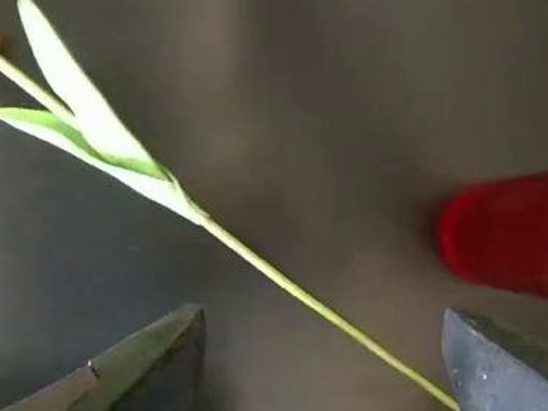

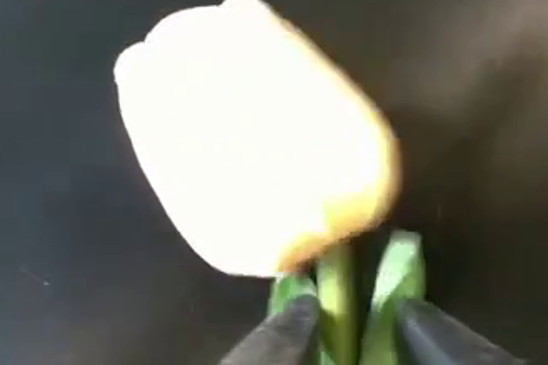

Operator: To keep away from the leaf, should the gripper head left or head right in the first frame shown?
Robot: right
